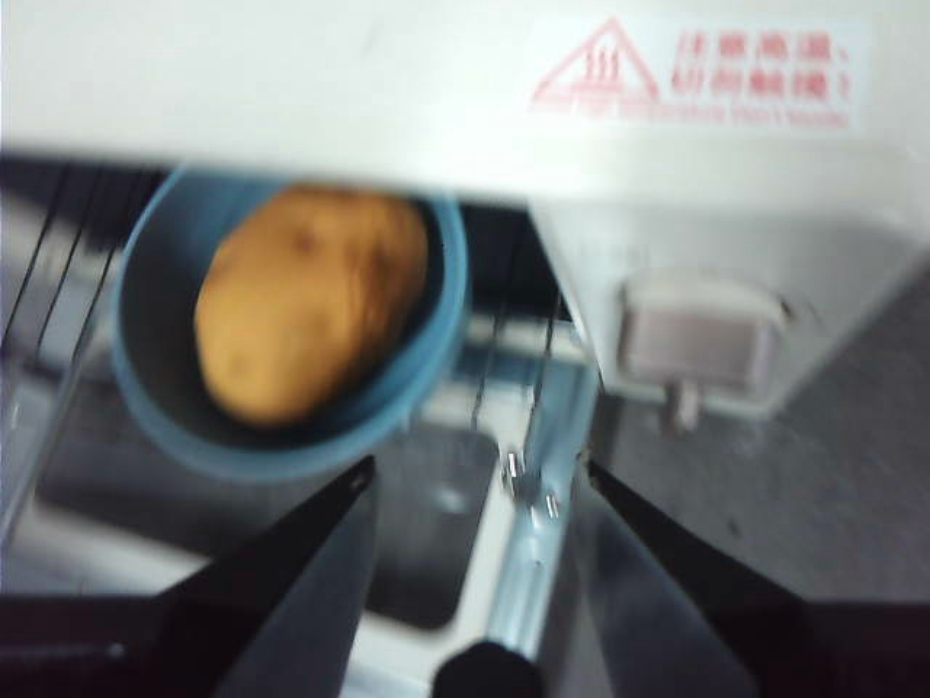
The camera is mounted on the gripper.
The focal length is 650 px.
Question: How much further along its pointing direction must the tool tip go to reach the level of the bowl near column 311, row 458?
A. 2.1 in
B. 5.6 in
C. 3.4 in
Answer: A.

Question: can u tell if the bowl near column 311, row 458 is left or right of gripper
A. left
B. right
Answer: A.

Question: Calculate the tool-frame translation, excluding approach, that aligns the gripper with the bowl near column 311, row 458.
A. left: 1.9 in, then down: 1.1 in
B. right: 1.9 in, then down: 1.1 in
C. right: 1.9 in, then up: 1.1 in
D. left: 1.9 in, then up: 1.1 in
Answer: A.

